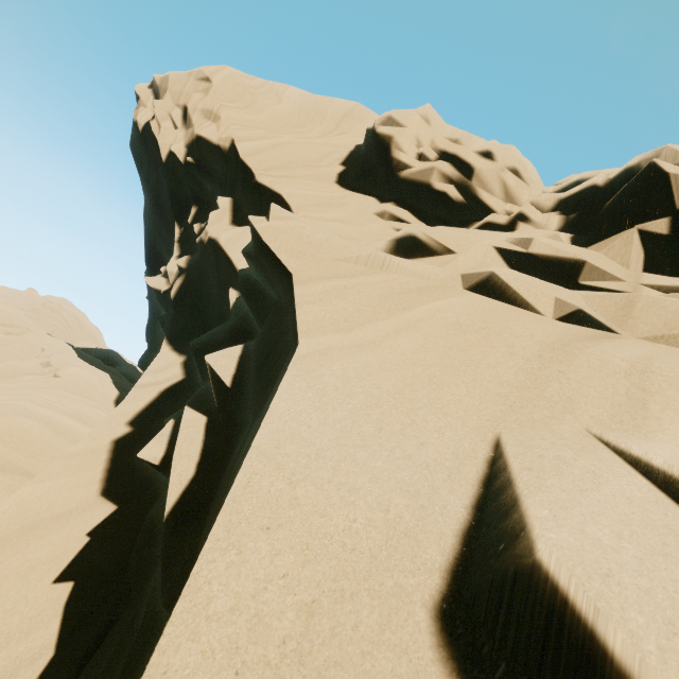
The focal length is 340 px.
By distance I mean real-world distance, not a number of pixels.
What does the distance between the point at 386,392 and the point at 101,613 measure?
4.91 m

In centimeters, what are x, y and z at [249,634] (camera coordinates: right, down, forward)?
(-19, 62, 71)

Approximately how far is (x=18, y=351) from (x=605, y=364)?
63.5 feet

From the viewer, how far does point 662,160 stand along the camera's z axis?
5176mm

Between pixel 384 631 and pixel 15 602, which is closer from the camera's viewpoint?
pixel 384 631

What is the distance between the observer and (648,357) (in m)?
2.19

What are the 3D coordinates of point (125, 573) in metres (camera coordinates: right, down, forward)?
(-2.75, 3.01, 4.38)

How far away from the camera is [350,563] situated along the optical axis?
86 centimetres

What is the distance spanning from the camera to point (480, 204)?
8.30 m

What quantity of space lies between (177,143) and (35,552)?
625 inches

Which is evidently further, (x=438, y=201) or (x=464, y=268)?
(x=438, y=201)

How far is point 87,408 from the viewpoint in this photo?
10.0m

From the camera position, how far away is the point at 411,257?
222 inches

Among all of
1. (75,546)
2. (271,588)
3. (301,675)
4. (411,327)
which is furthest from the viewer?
(75,546)

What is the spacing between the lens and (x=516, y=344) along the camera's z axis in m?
2.21

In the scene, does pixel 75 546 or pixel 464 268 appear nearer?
pixel 464 268

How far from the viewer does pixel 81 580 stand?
4.36 metres

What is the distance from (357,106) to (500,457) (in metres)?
19.7

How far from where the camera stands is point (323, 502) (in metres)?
1.04

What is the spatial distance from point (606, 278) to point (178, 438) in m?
5.18

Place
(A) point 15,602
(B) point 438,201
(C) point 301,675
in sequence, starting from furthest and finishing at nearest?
(B) point 438,201 > (A) point 15,602 > (C) point 301,675

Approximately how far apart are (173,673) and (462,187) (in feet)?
31.6

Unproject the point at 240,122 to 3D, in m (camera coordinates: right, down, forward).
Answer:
(-4.14, -9.06, 14.18)
